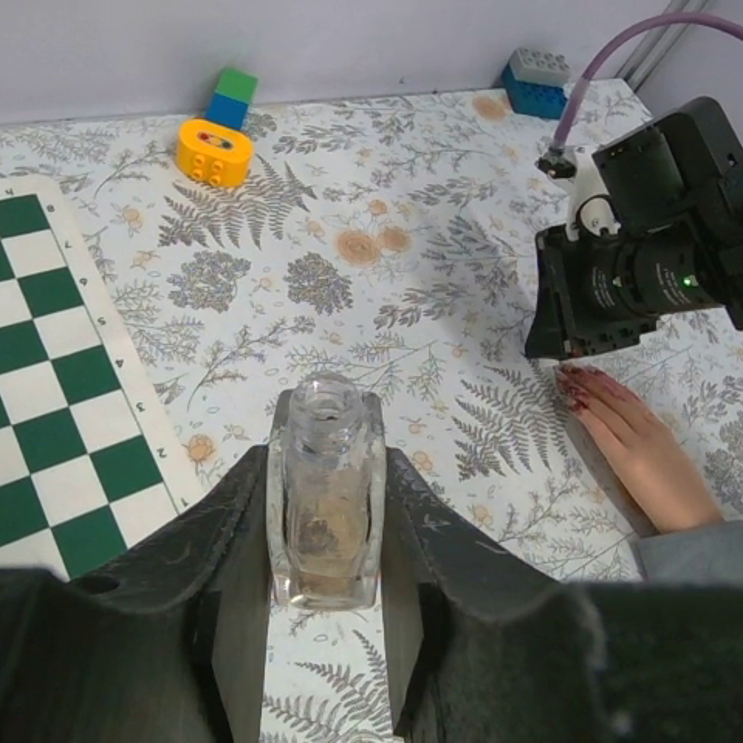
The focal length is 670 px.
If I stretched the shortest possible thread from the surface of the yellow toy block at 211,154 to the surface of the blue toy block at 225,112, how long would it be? Approx. 0.7 inches
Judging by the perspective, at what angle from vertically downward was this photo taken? Approx. 36°
